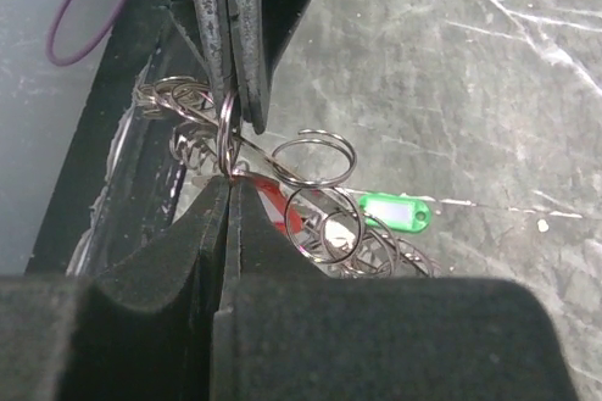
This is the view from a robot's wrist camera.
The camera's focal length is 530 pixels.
1. Could you estimate how far the green-tagged key at <396, 212> is from the camera in meters? Number only.
0.353
2. I need to center on the green-tagged key at <396, 212>. Shift left or right?
right
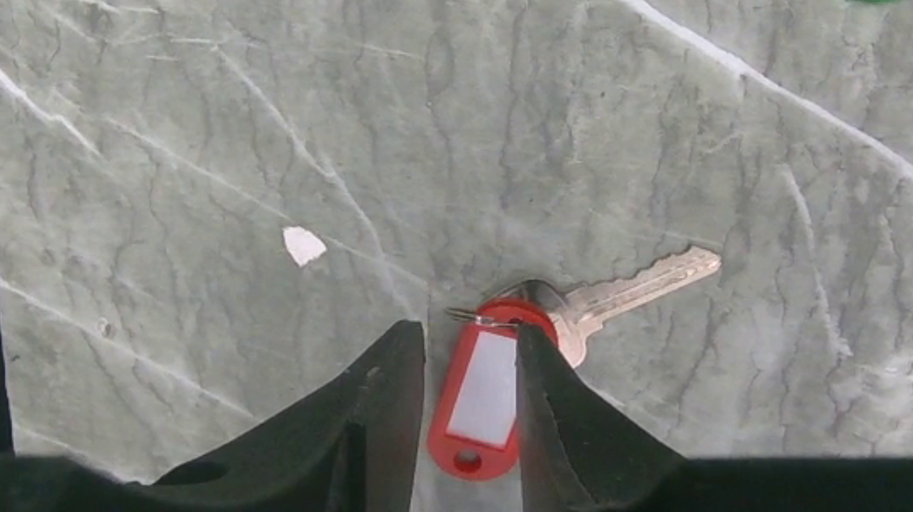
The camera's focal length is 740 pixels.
3. Could you estimate how far the red-tagged key at <479, 394> is from the camera in meters? Number only.
0.169
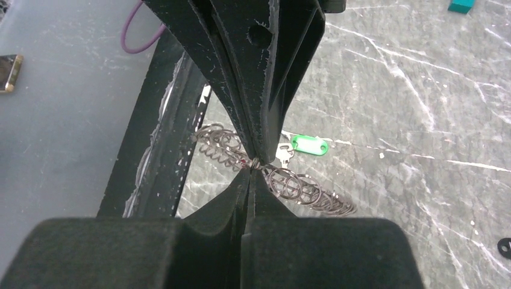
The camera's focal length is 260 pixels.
4. Could you estimate how far the green-tagged key at <309, 145> is from the camera in meters? Number only.
0.353
